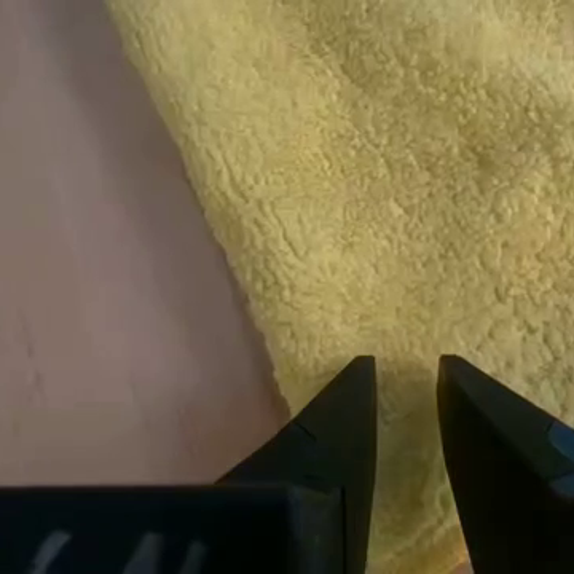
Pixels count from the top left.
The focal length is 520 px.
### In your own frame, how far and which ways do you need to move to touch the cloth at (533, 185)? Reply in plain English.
1.2 in to the right, 1.4 in up and 1.0 in forward, relative to the hand.

